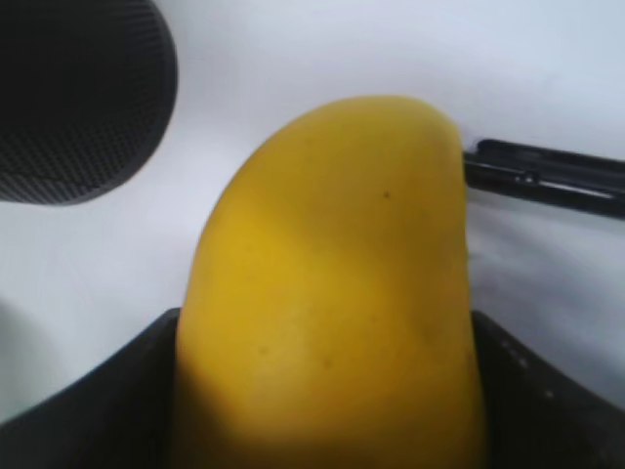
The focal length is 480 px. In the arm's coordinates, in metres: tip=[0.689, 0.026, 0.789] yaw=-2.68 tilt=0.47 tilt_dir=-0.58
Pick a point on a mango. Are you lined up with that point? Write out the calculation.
Mango: at (332, 283)
Where the gripper would land: (323, 359)
Gap right in the image ≈ 0.012 m
Gap up in the image ≈ 0.023 m
Image right, in the arm's axes = (cos(yaw), sin(yaw)) = (cos(-2.68), sin(-2.68)) = (-0.895, -0.445)
Image up, in the arm's axes = (-sin(yaw), cos(yaw)) = (0.445, -0.895)
Move = gap right × image right + gap up × image up = 0.012 × (-0.895, -0.445) + 0.023 × (0.445, -0.895) = (-0.001, -0.026) m
Goal = tip + move = (0.689, 0.026) + (-0.001, -0.026) = (0.688, 0.000) m
Distance to move = √((-0.001)² + (-0.026)²) = 0.026 m
Lined up (within 0.02 m)? 0.026 ≥ 0.02, so no
